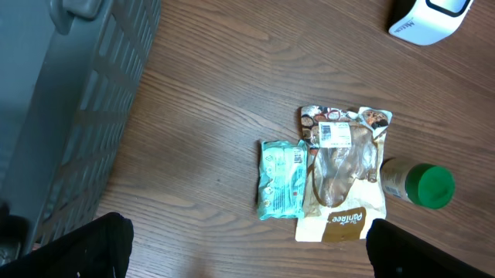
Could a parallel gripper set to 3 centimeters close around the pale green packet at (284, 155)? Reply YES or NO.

NO.

